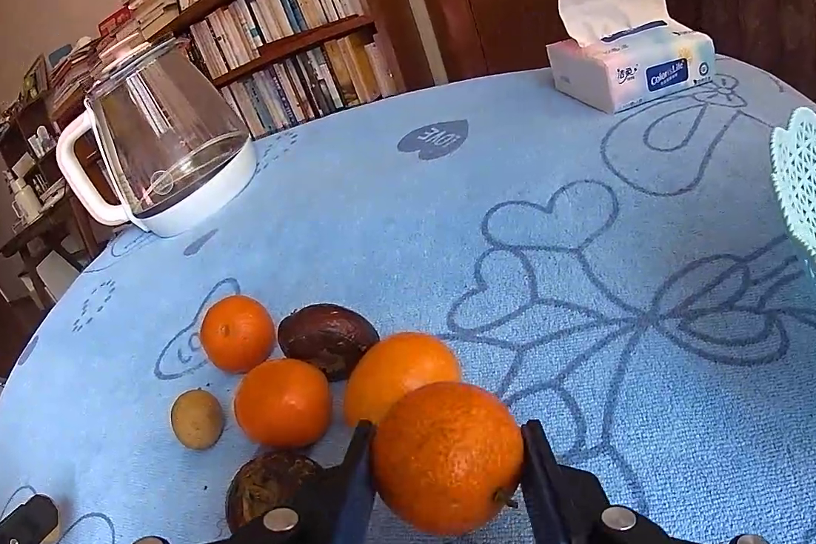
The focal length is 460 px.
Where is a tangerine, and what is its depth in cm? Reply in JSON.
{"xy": [448, 450], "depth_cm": 9.9}
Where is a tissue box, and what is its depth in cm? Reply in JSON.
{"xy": [649, 59], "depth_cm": 29.2}
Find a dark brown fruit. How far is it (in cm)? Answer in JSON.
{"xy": [266, 481], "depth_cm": 14.3}
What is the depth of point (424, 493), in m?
0.098
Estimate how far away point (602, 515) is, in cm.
7.5
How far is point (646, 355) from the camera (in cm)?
16.2
